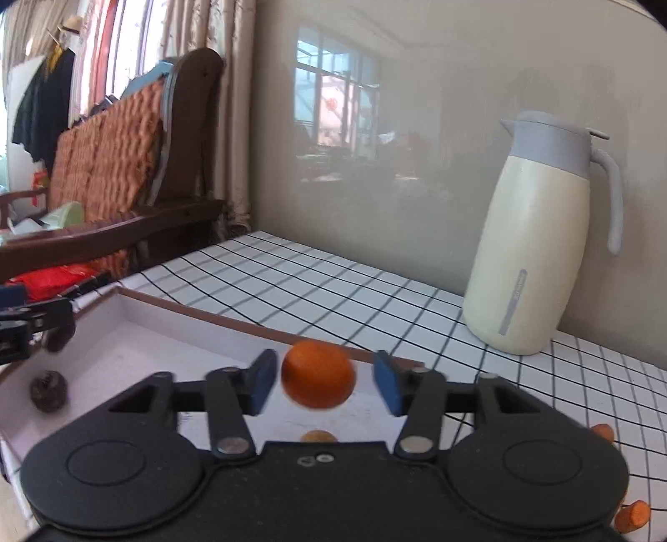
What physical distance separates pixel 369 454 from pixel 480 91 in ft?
1.576

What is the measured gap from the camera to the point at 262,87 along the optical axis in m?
0.557

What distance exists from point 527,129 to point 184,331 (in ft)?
1.354

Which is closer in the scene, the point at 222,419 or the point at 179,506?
the point at 179,506

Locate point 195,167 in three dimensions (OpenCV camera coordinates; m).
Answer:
(-0.271, -0.244, 0.579)

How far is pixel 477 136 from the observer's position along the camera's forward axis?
0.378 meters

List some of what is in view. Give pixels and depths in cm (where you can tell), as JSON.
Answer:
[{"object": "small yellowish fruit", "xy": [319, 437]}, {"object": "box", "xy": [200, 317], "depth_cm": 27.6}]

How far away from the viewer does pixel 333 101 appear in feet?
1.598

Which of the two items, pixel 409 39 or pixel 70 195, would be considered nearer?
pixel 409 39

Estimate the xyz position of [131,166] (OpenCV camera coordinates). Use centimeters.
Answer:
(-41.9, -25.3, 54.4)

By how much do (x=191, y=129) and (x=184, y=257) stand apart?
0.274 metres

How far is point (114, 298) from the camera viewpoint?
11.63 inches

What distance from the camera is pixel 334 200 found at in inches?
21.90

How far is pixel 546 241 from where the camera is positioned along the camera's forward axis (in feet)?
0.845

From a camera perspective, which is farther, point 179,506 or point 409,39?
point 409,39

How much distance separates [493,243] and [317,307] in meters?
0.224

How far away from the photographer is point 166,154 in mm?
516

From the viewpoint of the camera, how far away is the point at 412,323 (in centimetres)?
36.9
